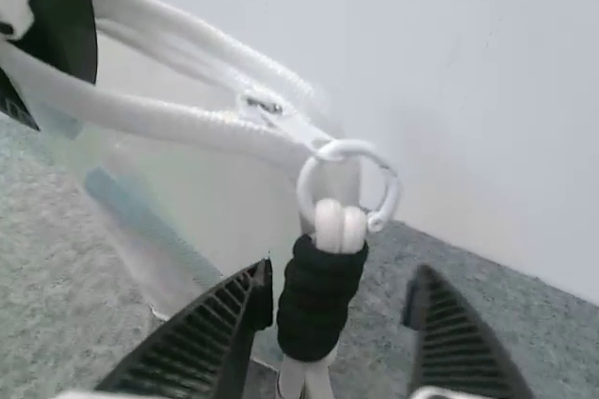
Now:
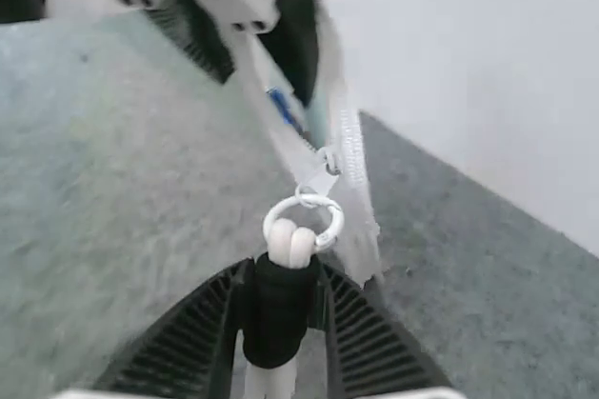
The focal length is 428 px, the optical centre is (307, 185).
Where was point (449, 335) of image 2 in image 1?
out of view
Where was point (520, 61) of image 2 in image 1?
[446, 100]
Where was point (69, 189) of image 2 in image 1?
out of view
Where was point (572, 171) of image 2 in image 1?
[530, 207]
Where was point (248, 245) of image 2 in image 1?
hidden
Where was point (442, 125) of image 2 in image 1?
[382, 180]
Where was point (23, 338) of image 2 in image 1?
out of view
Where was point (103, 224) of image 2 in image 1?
out of view
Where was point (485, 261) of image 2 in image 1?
hidden
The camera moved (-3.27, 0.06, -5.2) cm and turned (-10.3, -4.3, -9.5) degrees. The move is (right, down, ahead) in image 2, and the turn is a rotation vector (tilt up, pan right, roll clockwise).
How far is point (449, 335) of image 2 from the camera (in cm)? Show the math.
Same point in image 1: out of view, so can't triangulate
Estimated depth ≈ 28.2 cm
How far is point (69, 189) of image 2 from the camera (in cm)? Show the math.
Same point in image 1: out of view, so can't triangulate
Estimated depth ≈ 31.7 cm
